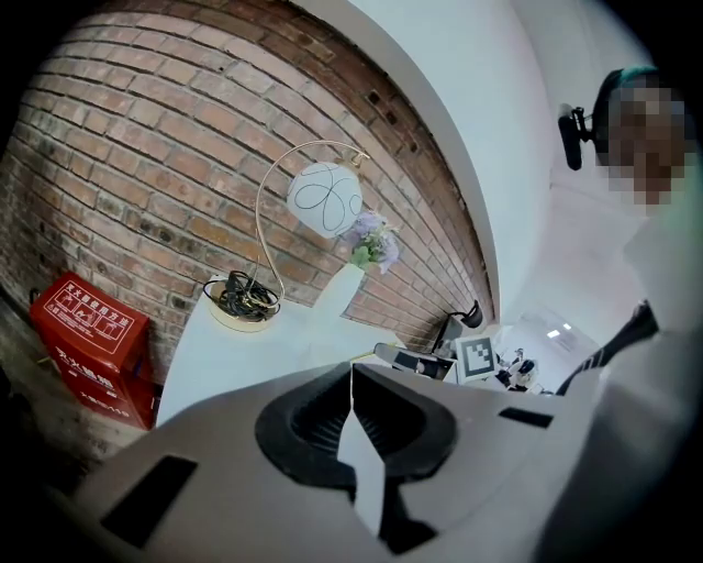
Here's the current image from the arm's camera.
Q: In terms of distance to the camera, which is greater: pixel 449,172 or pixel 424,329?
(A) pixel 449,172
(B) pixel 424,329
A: B
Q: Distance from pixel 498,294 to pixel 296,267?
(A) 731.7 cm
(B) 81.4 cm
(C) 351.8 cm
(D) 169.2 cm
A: D
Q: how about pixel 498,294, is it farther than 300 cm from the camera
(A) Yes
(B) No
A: B
